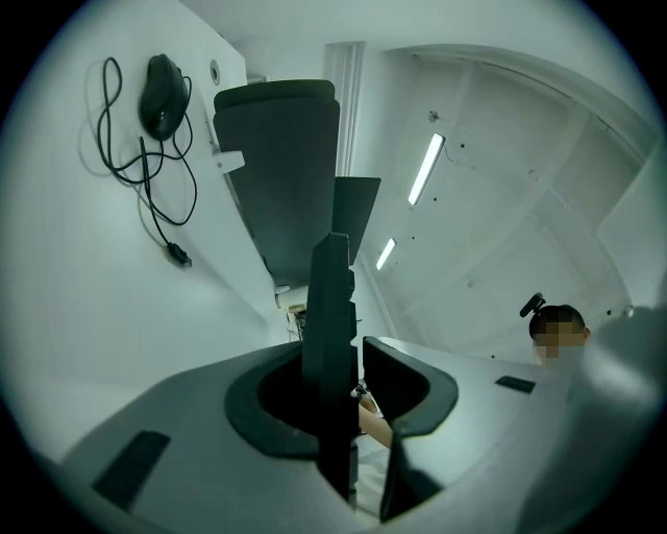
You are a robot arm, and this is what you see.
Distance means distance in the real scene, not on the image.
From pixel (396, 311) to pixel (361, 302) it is 1.16 m.
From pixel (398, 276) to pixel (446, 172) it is 3.08 m.
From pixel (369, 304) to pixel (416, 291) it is 1.48 m.
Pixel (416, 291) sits 3.91 m from the camera.
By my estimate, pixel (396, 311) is 4.63 m from the camera.
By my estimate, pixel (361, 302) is 4.73 m from the camera.
